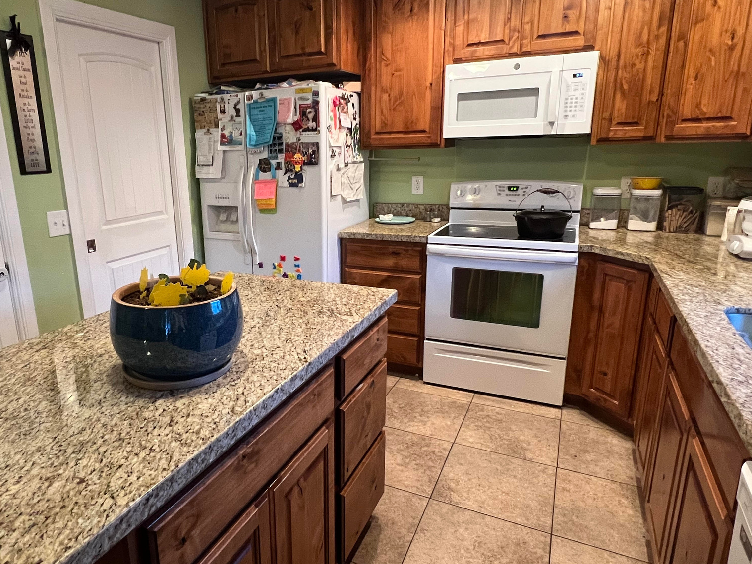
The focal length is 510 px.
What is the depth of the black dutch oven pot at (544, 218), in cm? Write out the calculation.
Edges: (514, 213), (571, 213)
Real size: about 29.6 cm
Apparent size = 571 - 514 = 57 px
Depth = focal length * real size / apparent size = 510 * 29.6 / 57 = 264.8 cm
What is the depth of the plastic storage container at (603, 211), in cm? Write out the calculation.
Edges: (605, 187), (605, 229)
Real size: about 23.2 cm
Apparent size = 229 - 187 = 42 px
Depth = focal length * real size / apparent size = 510 * 23.2 / 42 = 281.7 cm
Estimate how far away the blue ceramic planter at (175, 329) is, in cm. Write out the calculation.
Edges: (109, 332), (242, 332)
Real size: about 25.2 cm
Apparent size = 242 - 109 = 133 px
Depth = focal length * real size / apparent size = 510 * 25.2 / 133 = 96.6 cm
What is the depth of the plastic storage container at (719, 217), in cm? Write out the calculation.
Edges: (719, 198), (719, 236)
Real size: about 18.9 cm
Apparent size = 236 - 198 = 38 px
Depth = focal length * real size / apparent size = 510 * 18.9 / 38 = 253.7 cm
